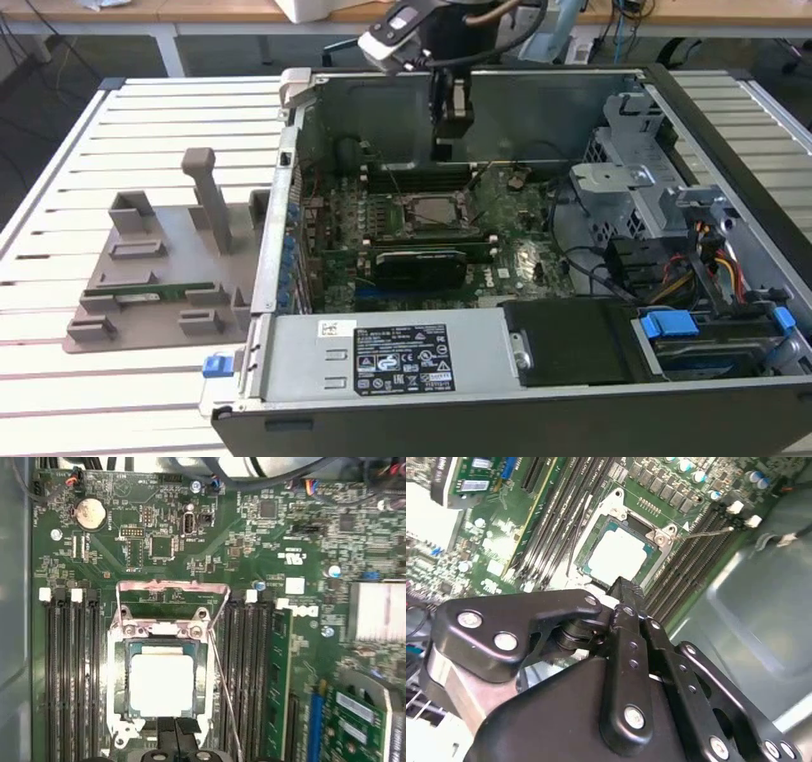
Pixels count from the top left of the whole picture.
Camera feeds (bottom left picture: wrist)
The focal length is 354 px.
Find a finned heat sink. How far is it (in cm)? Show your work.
Pixel: (385, 611)
Endpoints: (383, 640), (384, 582)
Apparent size = sqrt((384 - 383)^2 + (640 - 582)^2) = 58 px
True size ≈ 4.2 cm
Depth = focal length * true size / apparent size = 354 * 4.2 / 58 = 25.6 cm
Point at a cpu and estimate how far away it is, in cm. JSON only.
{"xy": [161, 683], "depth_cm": 24.6}
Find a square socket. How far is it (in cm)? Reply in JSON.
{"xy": [119, 674], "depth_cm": 25.0}
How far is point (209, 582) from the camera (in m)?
0.25
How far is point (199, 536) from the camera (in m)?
0.25
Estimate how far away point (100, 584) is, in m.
0.25
